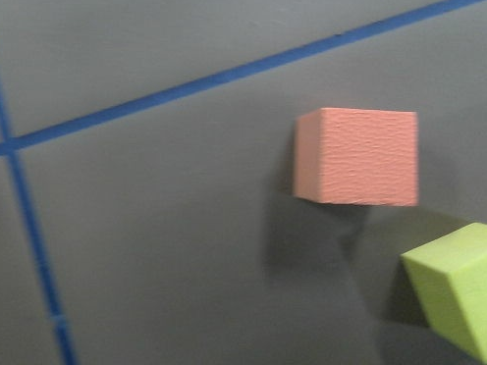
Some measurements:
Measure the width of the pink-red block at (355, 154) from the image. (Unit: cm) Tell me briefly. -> From the image, the width of the pink-red block at (355, 154) is estimated at 8.1 centimetres.
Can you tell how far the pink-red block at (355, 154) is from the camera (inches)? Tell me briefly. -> The camera is separated from the pink-red block at (355, 154) by 11.6 inches.
